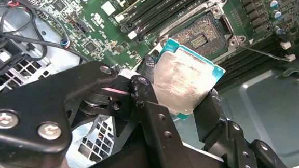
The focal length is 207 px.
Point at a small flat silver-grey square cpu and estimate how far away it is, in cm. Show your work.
Location: (184, 84)
Endpoints: (155, 66), (205, 95)
Size in pixels = √((205 − 155)² + (95 − 66)²) = 58 px
Real size ≈ 4.1 cm
Distance = focal length × real size / size in pixels = 207 × 4.1 / 58 = 14.6 cm
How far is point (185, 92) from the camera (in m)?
0.144
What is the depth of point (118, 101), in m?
0.109
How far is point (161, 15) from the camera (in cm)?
24.2
